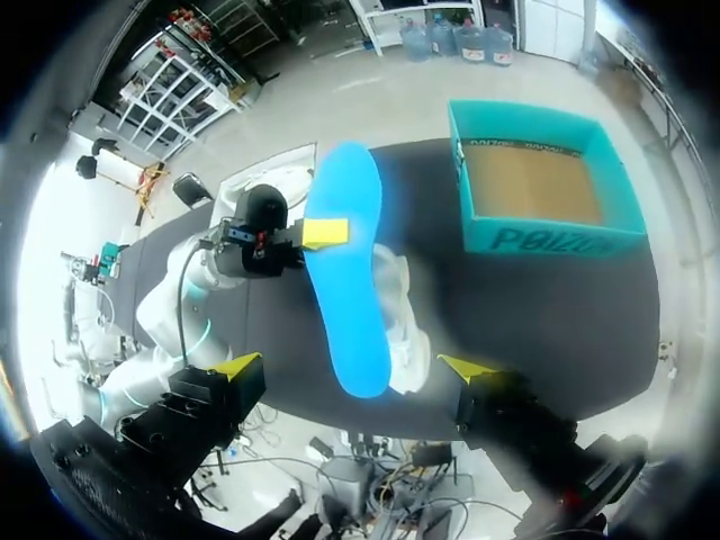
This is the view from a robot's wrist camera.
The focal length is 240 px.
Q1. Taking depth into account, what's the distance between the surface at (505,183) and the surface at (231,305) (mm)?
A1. 816 mm.

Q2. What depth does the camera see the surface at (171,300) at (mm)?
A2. 257 mm.

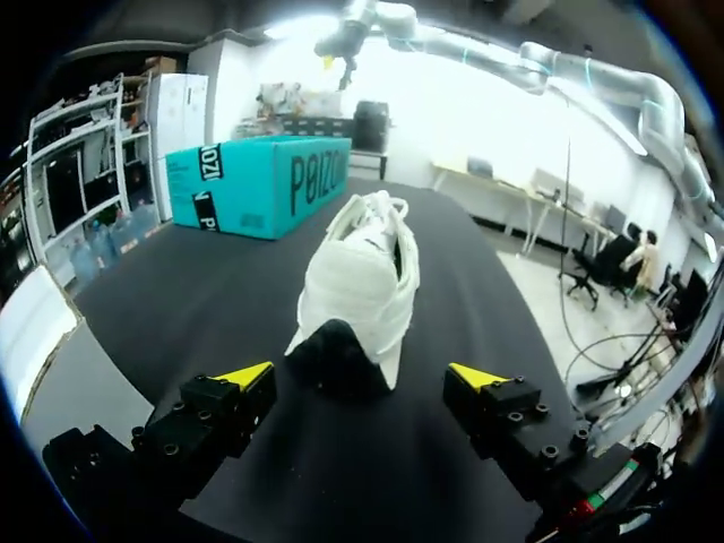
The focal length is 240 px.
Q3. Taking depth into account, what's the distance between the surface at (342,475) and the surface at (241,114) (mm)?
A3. 4097 mm.

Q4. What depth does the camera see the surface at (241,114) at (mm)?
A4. 2659 mm.

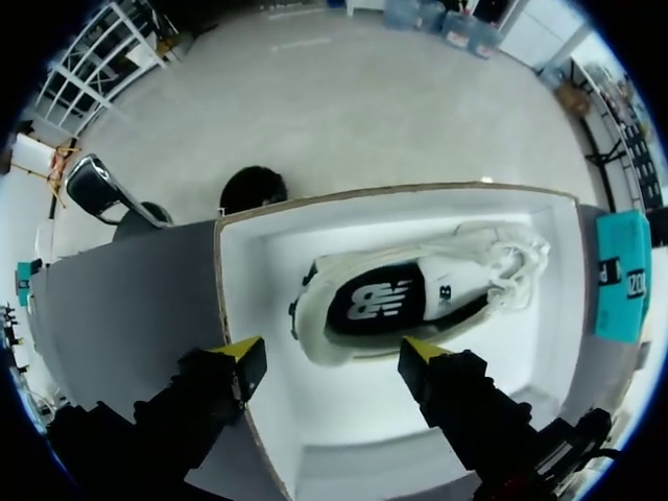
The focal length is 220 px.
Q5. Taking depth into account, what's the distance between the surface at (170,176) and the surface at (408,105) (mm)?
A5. 1518 mm.

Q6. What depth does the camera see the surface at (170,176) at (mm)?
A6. 1033 mm.

